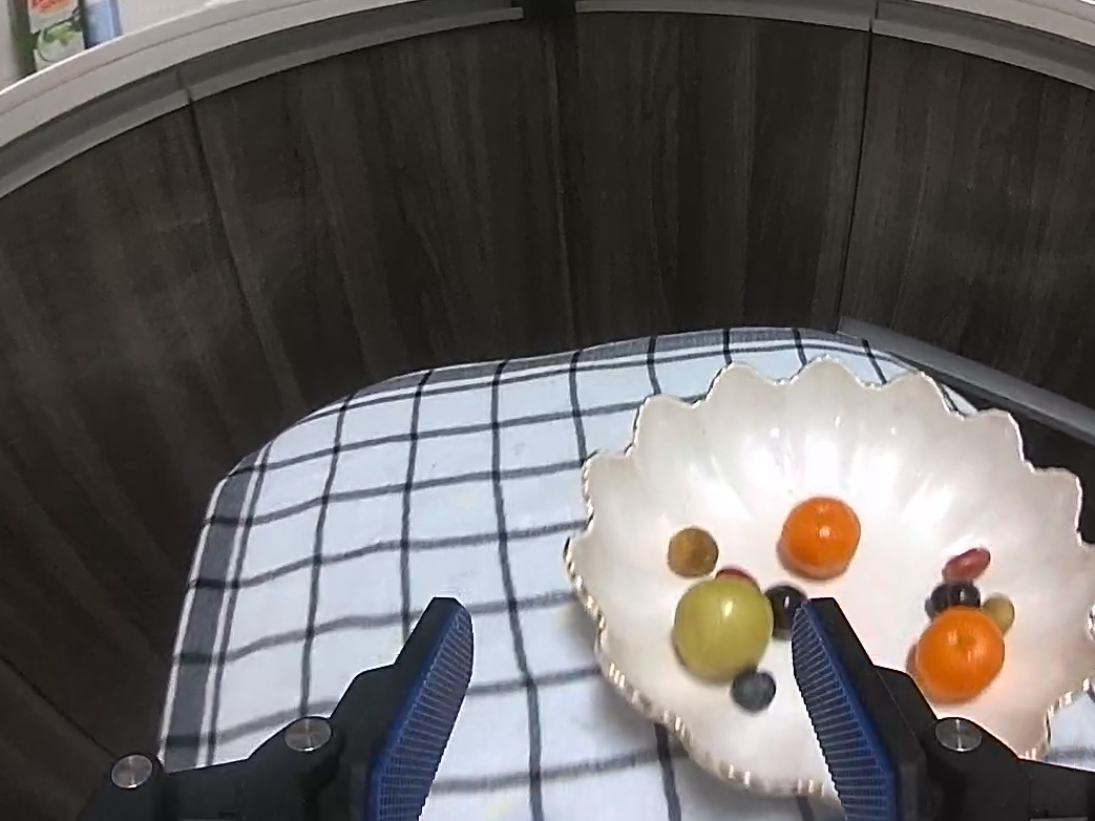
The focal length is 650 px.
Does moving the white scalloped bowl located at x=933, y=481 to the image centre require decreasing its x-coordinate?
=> yes
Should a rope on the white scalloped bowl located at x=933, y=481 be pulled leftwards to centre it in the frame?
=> yes
